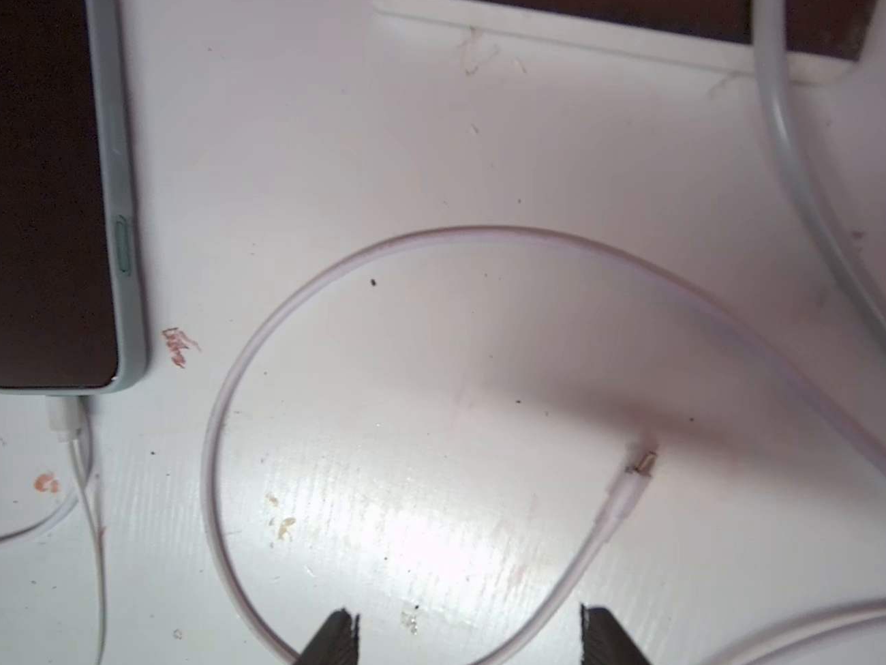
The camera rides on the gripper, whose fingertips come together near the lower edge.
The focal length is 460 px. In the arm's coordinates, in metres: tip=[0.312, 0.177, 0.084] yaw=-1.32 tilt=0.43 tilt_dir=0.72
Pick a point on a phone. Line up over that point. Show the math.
Phone: at (28, 30)
Going straight down, the gripper lands at: (505, 510)
Gap right in the picture ≈ -0.178 m
Gap up in the picture ≈ 0.162 m
Picture right, in the arm's axes = (cos(yaw), sin(yaw)) = (cos(-1.32), sin(-1.32)) = (0.248, -0.969)
Picture up, in the arm's axes = (-sin(yaw), cos(yaw)) = (0.969, 0.248)
Move = gap right × picture right + gap up × picture up = -0.178 × (0.248, -0.969) + 0.162 × (0.969, 0.248) = (0.113, 0.213) m
Goal = tip + move = (0.312, 0.177) + (0.113, 0.213) = (0.425, 0.390) m
Length of the move = √(0.113² + 0.213²) = 0.241 m
Lined up before the move (within 0.02 m)? 0.241 ≥ 0.02, so no
